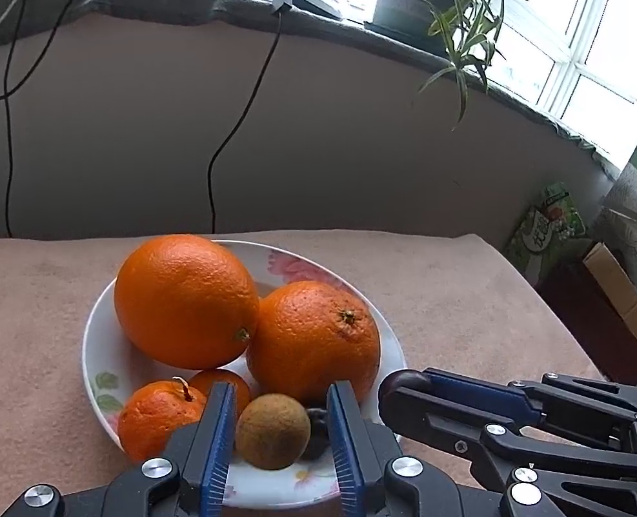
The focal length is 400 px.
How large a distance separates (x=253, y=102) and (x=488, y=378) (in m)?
0.353

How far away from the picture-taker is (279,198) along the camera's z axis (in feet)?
1.629

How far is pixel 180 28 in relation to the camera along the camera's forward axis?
32.3 cm

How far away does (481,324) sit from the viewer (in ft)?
1.123

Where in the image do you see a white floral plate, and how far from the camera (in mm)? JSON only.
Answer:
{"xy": [93, 351], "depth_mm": 167}

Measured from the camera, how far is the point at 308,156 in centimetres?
47.8

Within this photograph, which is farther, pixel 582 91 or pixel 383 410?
pixel 582 91

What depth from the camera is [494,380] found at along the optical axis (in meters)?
0.287

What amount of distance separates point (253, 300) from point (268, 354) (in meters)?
0.028

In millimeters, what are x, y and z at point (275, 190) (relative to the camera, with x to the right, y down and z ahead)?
(-52, -85, 487)

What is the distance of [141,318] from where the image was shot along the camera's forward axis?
16.2 cm

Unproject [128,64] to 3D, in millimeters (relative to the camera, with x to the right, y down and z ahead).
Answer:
(-177, -192, 318)

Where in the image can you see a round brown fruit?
[273, 432]

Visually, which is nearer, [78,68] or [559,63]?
[78,68]

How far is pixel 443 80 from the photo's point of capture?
49.3 centimetres

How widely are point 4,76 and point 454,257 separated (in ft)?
1.663

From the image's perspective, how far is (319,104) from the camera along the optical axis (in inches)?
17.39

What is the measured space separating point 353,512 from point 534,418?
0.362 ft

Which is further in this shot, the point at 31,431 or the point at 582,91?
the point at 582,91

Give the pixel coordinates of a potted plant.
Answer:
(425, 0)
